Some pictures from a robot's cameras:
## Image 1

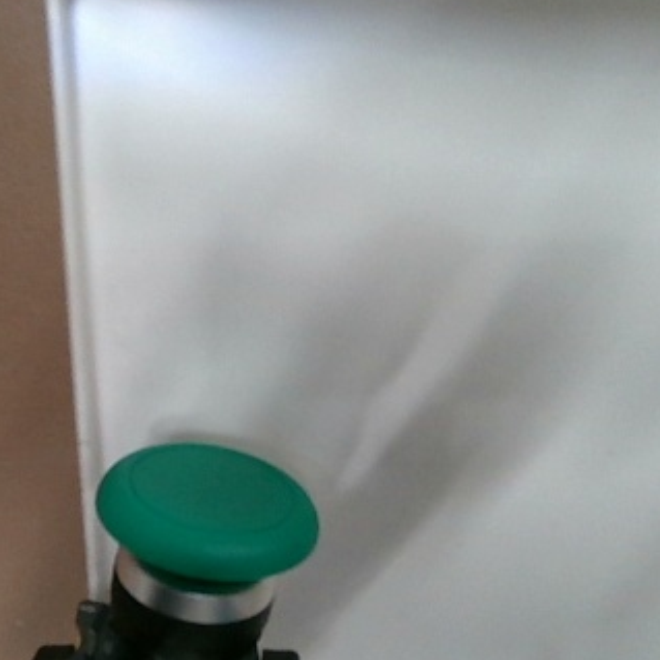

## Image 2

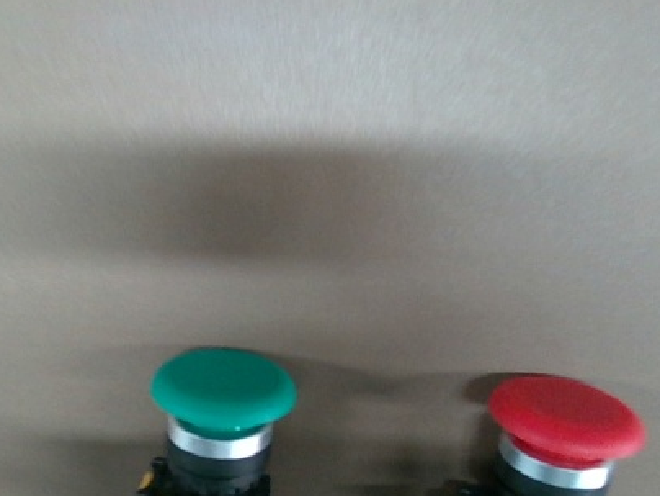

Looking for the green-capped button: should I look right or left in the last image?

left

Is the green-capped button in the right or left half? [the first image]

left

